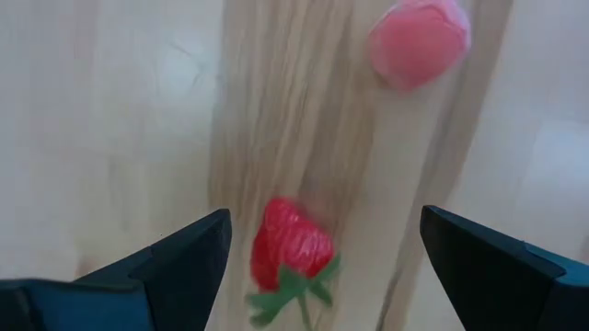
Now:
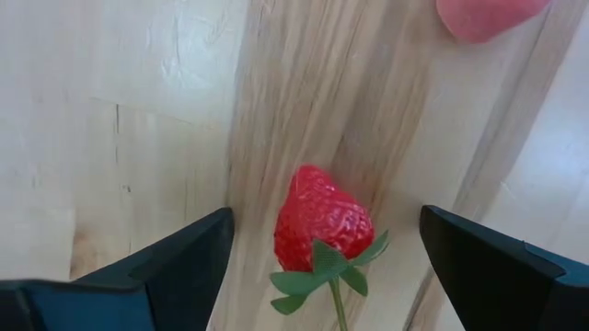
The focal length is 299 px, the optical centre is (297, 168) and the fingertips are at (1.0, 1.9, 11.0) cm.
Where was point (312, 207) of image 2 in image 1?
[278, 236]
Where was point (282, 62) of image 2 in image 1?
[249, 112]
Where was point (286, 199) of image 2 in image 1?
[259, 231]
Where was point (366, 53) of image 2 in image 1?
[320, 100]
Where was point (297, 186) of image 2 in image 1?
[267, 218]
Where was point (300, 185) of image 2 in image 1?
[269, 218]
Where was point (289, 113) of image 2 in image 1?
[258, 155]
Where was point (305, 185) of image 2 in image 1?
[272, 217]
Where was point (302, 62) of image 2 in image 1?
[266, 111]
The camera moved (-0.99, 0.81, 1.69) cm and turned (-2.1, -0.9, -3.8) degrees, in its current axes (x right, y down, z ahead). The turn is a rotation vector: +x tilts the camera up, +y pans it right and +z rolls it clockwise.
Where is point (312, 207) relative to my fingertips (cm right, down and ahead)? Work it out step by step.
Same point in image 1: (278, 236)
Lens distortion: small
Without the rotation = (278, 236) rotated by (2.1, 0.9, 3.8) degrees = (279, 223)
Parallax in x = 279 - 312 = -33 px
Pixels from centre = 279 - 297 = -18 px
Depth = (focal length × move right - pixels from centre × move ahead) / parallax = (299 × (-0.99) - (-18) × 1.69) / (-33) = (-296.01 - (-30.42)) / (-33) = -265.59 / (-33) = 8.0 cm
Right of the camera = (x - centre x) × depth / focal length = (312 - 297) × 8.0 / 299 = 0.4 cm
Down from the camera = (y - centre y) × depth / focal length = (207 - 168) × 8.0 / 299 = 1.0 cm
Offset = (right, down, depth) - fingertips = (0.4, 1.0, 8.0) - (1.0, 1.9, 11.0) = (-0.6, -0.9, -3.0) cm
Between the fingers? maybe
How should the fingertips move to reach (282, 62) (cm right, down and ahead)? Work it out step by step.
Same point in image 1: (249, 112)
Lens distortion: small
Without the rotation = (249, 112) rotated by (2.1, 0.9, 3.8) degrees = (258, 98)
Parallax in y = 98 - 62 = 36 px
Pixels from centre = 98 - 168 = -70 px
Depth = (focal length × move down - pixels from centre × move ahead) / parallax = (299 × 0.81 - (-70) × 1.69) / 36 = (242.19 - (-118.3)) / 36 = 360.49 / 36 = 10.0 cm
Right of the camera = (x - centre x) × depth / focal length = (282 - 297) × 10.0 / 299 = -0.5 cm
Down from the camera = (y - centre y) × depth / focal length = (62 - 168) × 10.0 / 299 = -3.5 cm
Offset = (right, down, depth) - fingertips = (-0.5, -3.5, 10.0) - (1.0, 1.9, 11.0) = (-1.5, -5.4, -1.0) cm
Between the fingers? no
